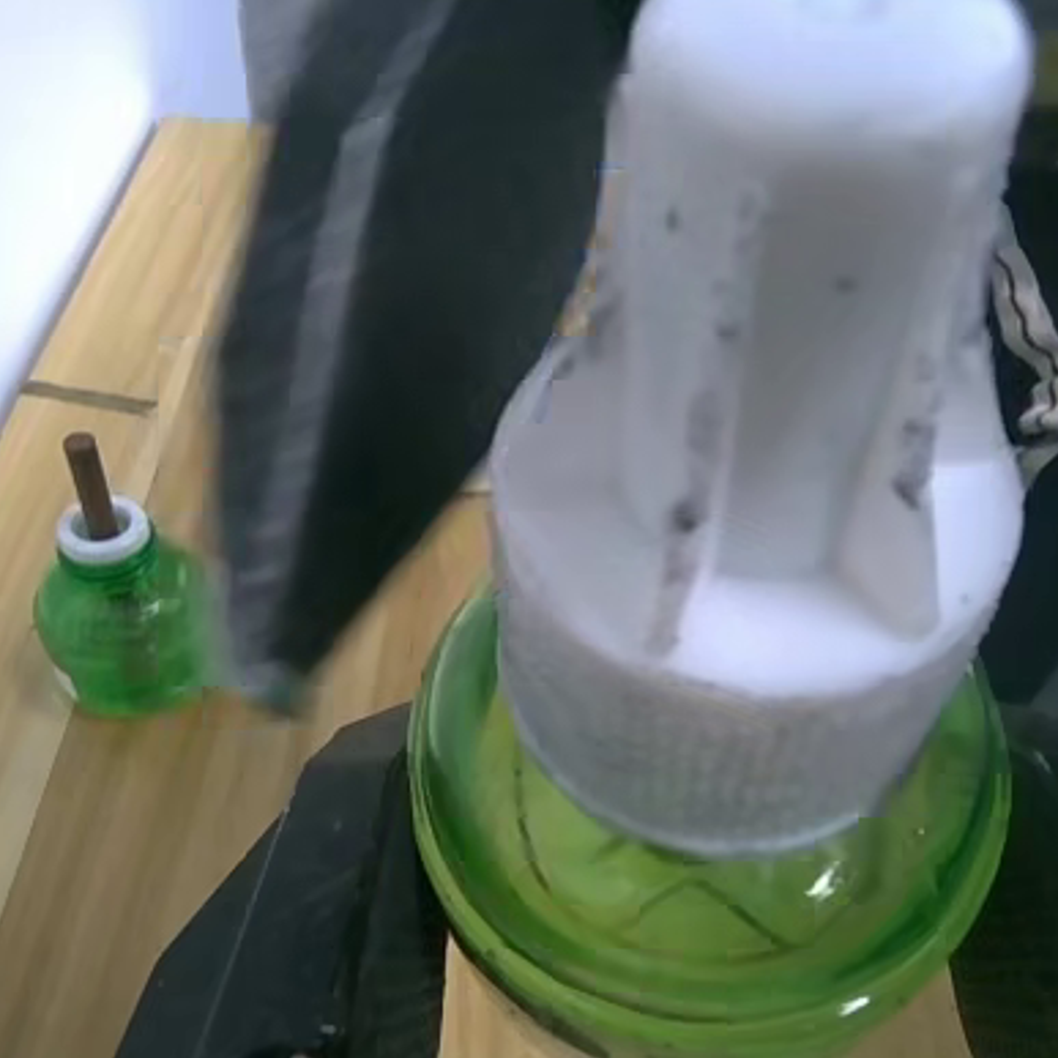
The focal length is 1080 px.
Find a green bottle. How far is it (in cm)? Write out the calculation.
Location: (679, 977)
Edges: (417, 822), (973, 913)
Apparent size = √((973 − 417)² + (913 − 822)²) = 563 px
True size ≈ 3.7 cm
Distance from the camera = focal length × true size ÷ apparent size = 1080 × 3.7 ÷ 563 = 7.1 cm
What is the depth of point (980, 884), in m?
0.069
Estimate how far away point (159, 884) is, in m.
0.273
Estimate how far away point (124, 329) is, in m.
0.429
